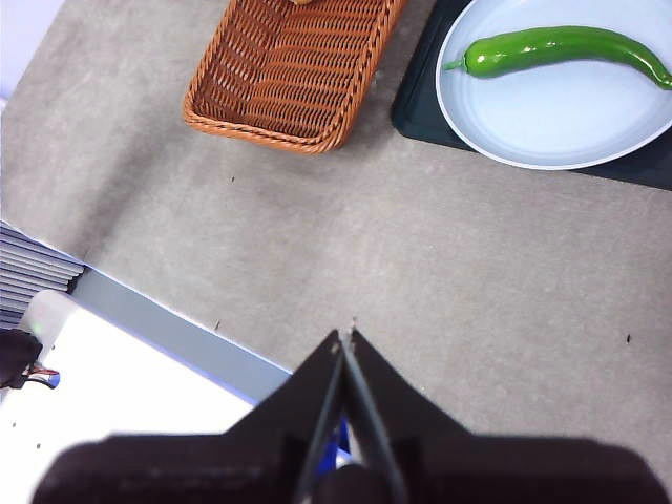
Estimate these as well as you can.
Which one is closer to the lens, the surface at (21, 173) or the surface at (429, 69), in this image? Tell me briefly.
The surface at (429, 69) is in front.

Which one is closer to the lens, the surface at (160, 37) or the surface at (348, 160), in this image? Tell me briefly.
The surface at (348, 160) is in front.

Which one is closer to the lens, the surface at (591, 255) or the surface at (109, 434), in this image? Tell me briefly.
The surface at (591, 255) is in front.

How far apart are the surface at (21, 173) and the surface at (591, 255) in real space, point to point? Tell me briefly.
About 72.0 centimeters.

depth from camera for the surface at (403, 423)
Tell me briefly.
8.2 centimeters, roughly.

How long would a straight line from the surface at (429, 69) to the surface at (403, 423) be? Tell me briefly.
The distance is about 42.8 centimeters.

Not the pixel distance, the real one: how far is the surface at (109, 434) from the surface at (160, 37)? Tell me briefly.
49.4 centimeters or so.

